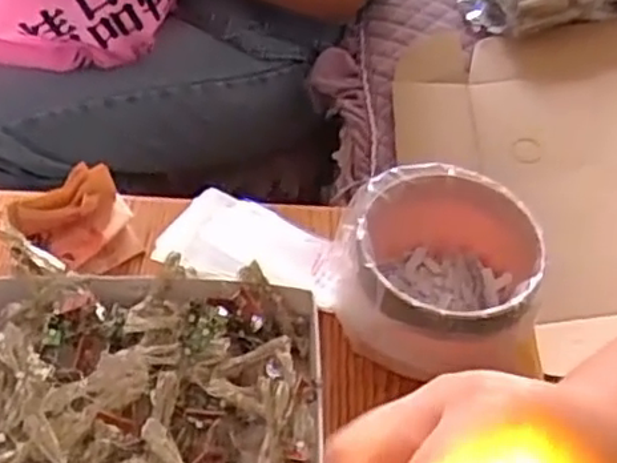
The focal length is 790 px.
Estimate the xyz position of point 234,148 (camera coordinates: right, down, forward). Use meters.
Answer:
(-0.092, -0.104, 0.997)

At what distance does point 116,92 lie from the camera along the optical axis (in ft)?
2.88

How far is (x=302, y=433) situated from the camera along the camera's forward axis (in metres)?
0.44

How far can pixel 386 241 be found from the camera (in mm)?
559

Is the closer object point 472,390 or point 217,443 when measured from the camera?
point 472,390

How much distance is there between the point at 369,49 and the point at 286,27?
0.10m

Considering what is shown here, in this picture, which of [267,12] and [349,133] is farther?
[267,12]

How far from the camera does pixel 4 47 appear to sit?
843 millimetres

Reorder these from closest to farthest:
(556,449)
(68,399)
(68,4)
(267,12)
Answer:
(556,449), (68,399), (68,4), (267,12)

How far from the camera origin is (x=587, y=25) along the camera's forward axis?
86.7cm

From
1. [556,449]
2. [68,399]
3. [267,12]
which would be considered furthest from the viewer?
[267,12]

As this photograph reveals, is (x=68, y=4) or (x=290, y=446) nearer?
(x=290, y=446)

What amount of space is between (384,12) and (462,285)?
0.55m

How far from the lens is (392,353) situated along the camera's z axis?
474 mm

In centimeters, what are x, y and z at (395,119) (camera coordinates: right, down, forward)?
(9.3, -12.0, 84.0)

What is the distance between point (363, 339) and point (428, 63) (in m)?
0.49

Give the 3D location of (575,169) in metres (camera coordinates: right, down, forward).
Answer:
(0.257, -0.060, 0.751)

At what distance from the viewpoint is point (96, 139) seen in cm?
89.5

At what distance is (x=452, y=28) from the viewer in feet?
3.08

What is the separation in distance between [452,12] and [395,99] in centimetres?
17.9

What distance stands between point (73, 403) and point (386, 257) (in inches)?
9.33

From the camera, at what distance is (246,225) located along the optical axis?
584 mm

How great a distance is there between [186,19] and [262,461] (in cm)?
66.2
